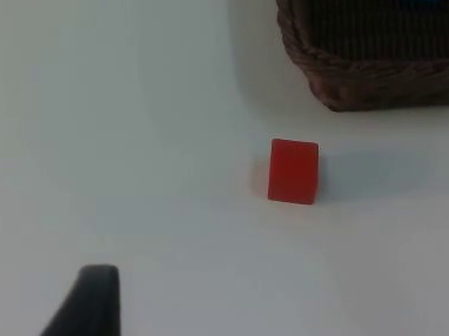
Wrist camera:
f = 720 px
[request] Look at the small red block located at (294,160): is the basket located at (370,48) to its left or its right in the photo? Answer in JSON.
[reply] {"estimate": "right"}
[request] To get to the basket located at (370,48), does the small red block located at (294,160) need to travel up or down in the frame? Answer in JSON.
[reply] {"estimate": "up"}
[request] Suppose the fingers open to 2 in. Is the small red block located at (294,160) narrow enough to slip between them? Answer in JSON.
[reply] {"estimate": true}
